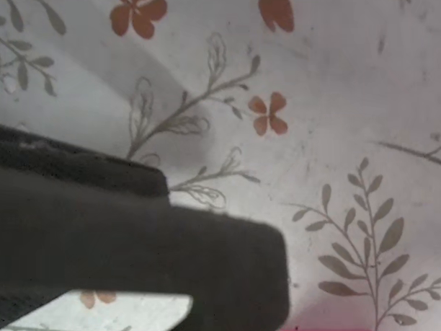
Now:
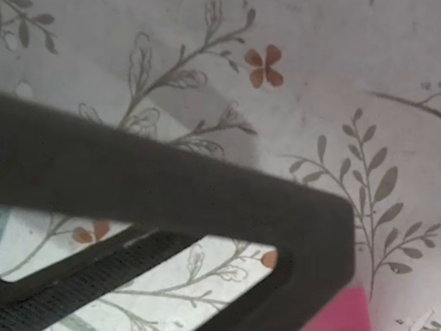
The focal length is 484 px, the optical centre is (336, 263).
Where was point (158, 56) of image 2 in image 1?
[160, 101]
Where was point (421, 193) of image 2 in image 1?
[428, 245]
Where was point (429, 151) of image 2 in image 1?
[436, 203]
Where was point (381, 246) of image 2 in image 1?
[386, 297]
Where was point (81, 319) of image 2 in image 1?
out of view
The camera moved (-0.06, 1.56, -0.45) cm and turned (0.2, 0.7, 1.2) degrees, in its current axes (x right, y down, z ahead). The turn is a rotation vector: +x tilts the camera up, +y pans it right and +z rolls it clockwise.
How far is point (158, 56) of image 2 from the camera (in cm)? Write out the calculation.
Match in image 1: (160, 101)
Lens distortion: small, but non-square pixels can throw off triangulation
Estimated depth ≈ 14.7 cm
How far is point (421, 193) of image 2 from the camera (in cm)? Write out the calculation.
Match in image 1: (428, 245)
Lens distortion: small, but non-square pixels can throw off triangulation
Estimated depth ≈ 15.6 cm
